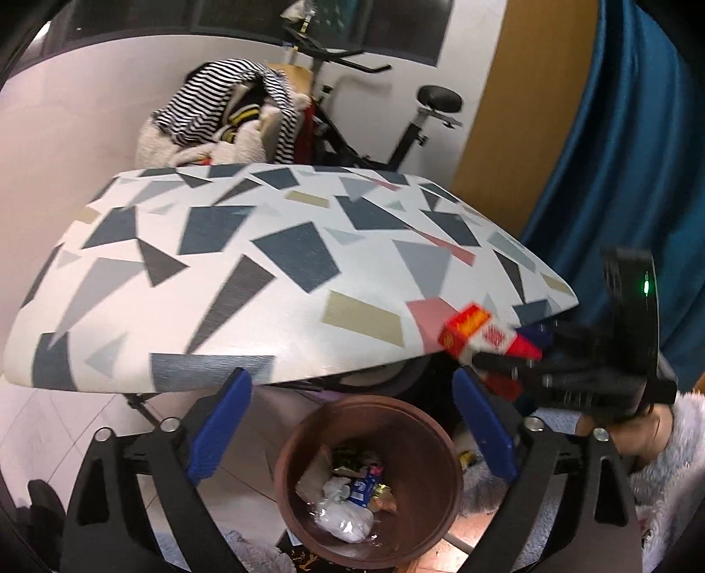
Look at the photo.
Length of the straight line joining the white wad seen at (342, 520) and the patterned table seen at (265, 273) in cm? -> 41.8 centimeters
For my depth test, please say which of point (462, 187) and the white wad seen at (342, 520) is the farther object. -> Point (462, 187)
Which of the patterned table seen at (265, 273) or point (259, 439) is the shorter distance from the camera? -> The patterned table seen at (265, 273)
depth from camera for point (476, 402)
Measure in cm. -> 8.8 centimeters
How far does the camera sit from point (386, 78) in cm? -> 110.0 centimeters
